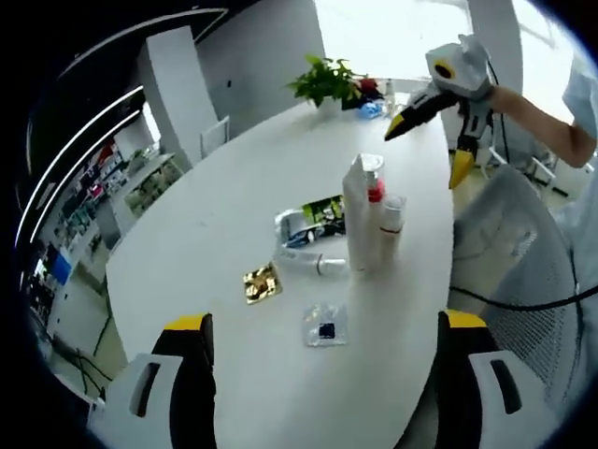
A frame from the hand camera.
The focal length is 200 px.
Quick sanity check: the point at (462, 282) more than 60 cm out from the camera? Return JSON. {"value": false}
